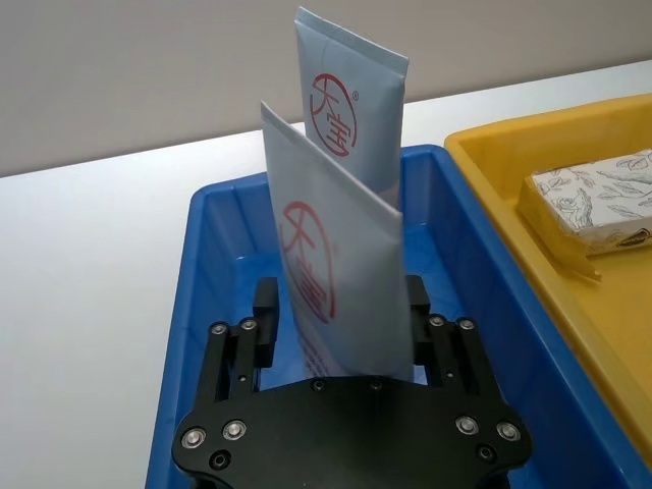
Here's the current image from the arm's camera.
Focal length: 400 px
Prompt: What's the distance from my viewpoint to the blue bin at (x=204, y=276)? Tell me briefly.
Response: In this image, the depth of the blue bin at (x=204, y=276) is roughly 25.7 cm.

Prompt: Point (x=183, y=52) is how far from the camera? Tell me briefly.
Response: In this image, the depth of point (x=183, y=52) is roughly 38.3 cm.

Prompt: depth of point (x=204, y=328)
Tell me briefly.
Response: The distance between the lens and point (x=204, y=328) is 23.6 cm.

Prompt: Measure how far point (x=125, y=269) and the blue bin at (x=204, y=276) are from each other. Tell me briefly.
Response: As the crow flies, point (x=125, y=269) to the blue bin at (x=204, y=276) is 11.1 cm.

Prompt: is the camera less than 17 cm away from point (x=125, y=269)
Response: no

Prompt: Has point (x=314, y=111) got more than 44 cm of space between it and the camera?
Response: no

